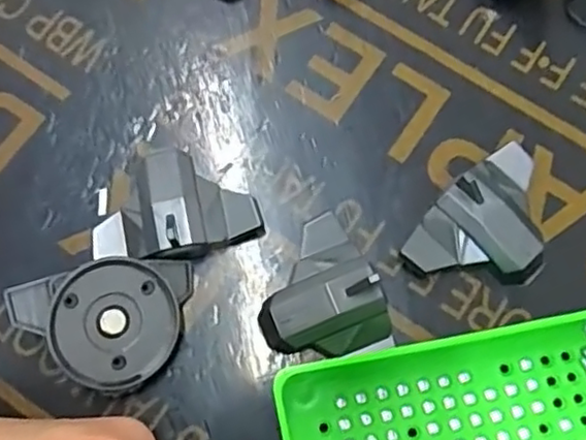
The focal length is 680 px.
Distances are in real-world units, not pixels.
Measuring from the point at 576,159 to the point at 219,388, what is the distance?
0.16 m

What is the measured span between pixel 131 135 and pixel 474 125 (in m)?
0.13

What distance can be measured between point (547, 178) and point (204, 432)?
156mm

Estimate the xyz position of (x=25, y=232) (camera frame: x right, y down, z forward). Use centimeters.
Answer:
(-9.9, 0.5, 24.8)

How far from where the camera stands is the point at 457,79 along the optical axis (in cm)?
26.7

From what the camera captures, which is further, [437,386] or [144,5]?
[144,5]

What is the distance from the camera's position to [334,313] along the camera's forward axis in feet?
0.75

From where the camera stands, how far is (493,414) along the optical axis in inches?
8.80

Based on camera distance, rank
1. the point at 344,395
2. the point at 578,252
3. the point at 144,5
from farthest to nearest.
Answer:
the point at 144,5, the point at 578,252, the point at 344,395

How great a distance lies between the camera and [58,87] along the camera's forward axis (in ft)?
0.87

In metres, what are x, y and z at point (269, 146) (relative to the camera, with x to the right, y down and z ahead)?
(-0.009, -0.028, 0.261)

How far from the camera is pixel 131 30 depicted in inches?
10.80

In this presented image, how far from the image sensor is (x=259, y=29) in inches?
10.77

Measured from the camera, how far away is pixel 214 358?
0.784 ft

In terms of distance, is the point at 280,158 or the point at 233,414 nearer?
the point at 233,414

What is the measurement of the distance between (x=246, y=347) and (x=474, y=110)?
4.95 inches

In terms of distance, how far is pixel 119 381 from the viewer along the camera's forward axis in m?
0.22

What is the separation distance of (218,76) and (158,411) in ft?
0.42

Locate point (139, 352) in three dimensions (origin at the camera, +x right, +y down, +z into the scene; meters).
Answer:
(-0.052, 0.045, 0.227)

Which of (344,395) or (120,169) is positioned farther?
(120,169)

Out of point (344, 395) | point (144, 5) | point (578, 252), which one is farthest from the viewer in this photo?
point (144, 5)

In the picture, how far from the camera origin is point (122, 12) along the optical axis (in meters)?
0.28

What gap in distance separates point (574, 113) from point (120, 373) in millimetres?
194
